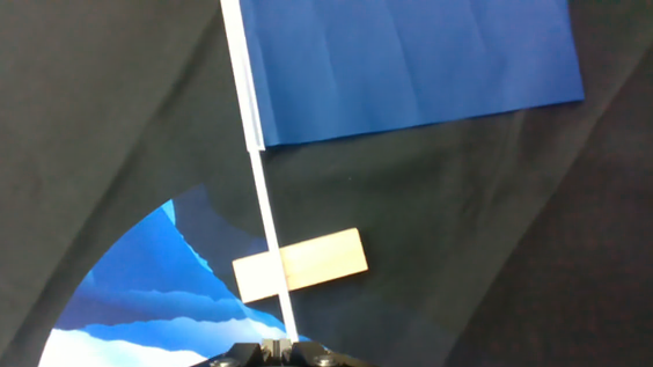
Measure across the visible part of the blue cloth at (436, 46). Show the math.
Actual size ≈ 19.3 cm
Edge pixels: (252, 74), (569, 26)
Apparent size = √((569 − 252)² + (74 − 26)²) = 321 px
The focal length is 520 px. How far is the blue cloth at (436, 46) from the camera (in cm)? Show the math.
Depth = focal length × actual size ÷ apparent size = 520 × 19.3 ÷ 321 = 31.3 cm
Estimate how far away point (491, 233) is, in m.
0.312
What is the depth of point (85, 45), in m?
0.311
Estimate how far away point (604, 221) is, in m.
0.313
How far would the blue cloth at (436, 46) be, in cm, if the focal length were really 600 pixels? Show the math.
Depth = focal length × actual size ÷ apparent size = 600 × 19.3 ÷ 321 = 36.1 cm
